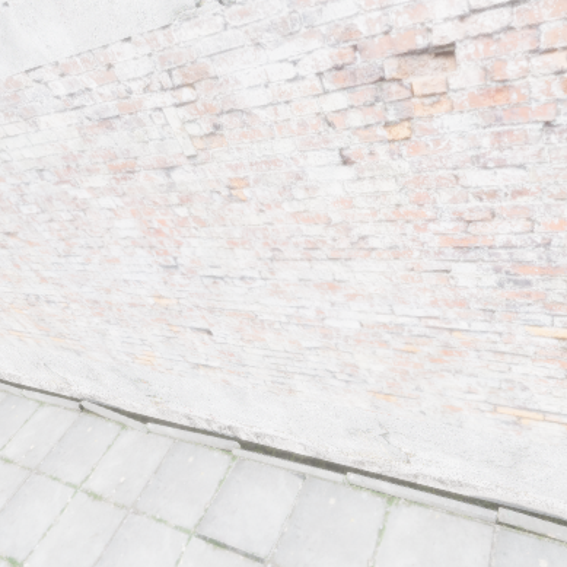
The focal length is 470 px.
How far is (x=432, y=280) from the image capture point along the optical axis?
2759 mm

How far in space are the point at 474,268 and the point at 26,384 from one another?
816 centimetres

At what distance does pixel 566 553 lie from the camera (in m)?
3.71

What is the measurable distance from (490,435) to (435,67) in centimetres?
279

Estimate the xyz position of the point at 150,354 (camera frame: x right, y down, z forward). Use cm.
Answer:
(-146, 81, 523)

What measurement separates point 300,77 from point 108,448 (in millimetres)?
5910

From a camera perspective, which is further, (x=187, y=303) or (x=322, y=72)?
(x=187, y=303)

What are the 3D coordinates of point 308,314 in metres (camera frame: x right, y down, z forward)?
(0.20, 0.24, 3.50)

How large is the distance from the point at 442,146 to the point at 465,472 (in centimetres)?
317

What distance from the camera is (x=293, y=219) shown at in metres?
2.92

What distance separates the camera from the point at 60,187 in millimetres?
3788

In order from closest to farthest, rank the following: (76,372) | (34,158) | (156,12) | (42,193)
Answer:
(156,12), (34,158), (42,193), (76,372)

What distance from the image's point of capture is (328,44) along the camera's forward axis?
6.98 feet

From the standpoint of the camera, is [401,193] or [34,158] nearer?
[401,193]

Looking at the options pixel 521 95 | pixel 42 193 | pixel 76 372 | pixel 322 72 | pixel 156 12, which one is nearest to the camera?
pixel 521 95

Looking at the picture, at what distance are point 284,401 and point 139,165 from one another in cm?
261

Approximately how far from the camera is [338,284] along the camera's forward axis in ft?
10.3

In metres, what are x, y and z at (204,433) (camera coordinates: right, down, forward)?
(-1.02, 2.00, 6.12)

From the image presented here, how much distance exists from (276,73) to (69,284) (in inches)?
138

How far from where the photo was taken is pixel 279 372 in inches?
169

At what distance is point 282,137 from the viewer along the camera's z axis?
256 cm

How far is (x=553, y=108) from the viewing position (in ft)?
6.18

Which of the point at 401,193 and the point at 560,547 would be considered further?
the point at 560,547
